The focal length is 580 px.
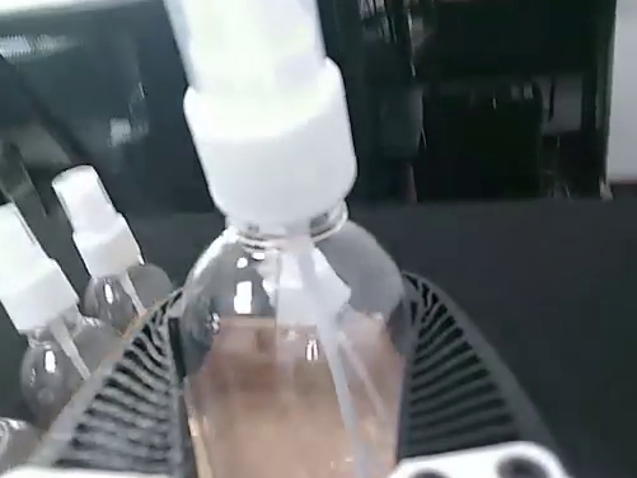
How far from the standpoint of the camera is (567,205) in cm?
39.8

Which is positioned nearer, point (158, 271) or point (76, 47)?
point (158, 271)

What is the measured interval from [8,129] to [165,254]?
6.376ft

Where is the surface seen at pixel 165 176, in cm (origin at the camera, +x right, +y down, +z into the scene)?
(-19.3, -8.0, 73.1)

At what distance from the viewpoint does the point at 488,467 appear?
8.0 centimetres

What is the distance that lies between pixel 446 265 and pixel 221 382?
0.888 ft

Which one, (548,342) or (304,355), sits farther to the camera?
(548,342)

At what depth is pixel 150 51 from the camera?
624mm

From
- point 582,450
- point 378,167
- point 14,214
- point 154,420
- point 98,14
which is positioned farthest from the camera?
point 378,167

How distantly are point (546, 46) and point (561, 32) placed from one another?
44 mm

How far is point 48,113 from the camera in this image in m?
0.709

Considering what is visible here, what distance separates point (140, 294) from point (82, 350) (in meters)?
0.040

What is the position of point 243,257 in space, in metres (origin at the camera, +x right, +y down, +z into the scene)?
(-0.015, 0.004, 0.113)

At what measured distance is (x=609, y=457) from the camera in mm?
242

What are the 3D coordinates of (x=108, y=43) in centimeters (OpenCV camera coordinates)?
(-22.8, -21.2, 62.5)

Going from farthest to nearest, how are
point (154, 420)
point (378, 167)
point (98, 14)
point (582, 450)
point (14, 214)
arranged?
point (378, 167) > point (98, 14) > point (582, 450) > point (14, 214) > point (154, 420)

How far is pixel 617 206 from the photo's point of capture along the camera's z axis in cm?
38.5

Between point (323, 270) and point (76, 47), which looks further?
point (76, 47)

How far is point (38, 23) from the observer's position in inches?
24.42

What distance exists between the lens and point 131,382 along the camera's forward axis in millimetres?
103

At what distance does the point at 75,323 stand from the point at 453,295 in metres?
0.209

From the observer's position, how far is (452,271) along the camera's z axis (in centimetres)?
36.0

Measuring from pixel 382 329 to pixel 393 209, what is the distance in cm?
32.9
